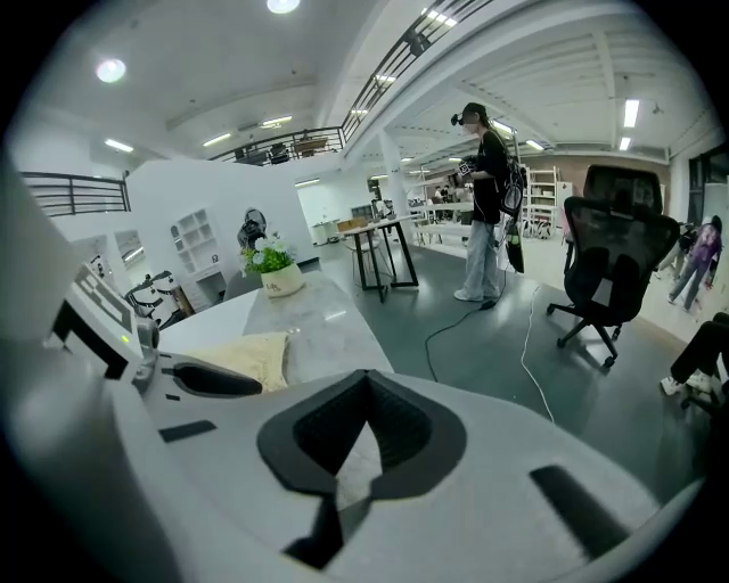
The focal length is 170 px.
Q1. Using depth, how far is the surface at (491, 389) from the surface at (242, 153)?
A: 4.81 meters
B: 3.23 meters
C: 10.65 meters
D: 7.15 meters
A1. D

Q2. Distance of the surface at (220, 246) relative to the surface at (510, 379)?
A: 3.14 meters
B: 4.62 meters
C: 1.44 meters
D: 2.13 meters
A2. B

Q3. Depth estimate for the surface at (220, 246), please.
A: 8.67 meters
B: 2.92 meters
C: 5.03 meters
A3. B

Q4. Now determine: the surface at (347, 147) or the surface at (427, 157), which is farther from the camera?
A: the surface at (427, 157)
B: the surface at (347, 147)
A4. B

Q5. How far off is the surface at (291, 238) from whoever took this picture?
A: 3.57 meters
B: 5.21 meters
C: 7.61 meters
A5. A

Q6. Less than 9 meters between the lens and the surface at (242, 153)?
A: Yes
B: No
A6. A

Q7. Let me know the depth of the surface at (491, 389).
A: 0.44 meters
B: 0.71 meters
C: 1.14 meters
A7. B

